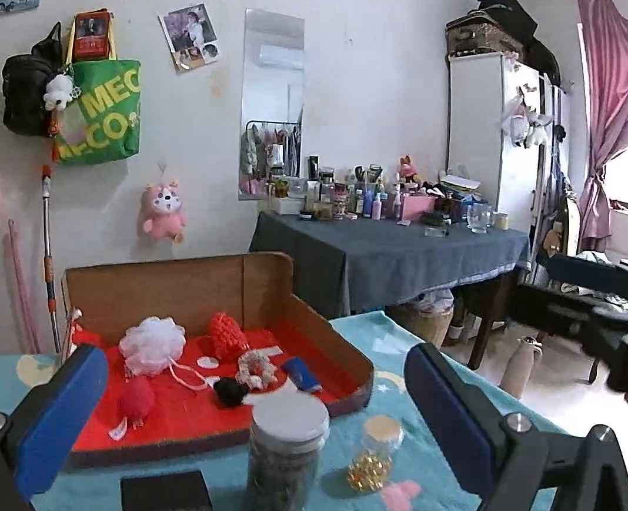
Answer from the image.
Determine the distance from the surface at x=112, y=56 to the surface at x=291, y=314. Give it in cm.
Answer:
Around 112.3 centimetres.
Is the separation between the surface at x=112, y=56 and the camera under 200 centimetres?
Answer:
Yes.
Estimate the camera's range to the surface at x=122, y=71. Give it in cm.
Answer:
Around 100.3 centimetres.
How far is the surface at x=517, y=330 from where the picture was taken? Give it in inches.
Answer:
Around 77.9 inches.
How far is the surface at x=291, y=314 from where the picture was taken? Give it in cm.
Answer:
Around 59.3 centimetres.
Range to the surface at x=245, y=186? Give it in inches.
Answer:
Around 60.3 inches.
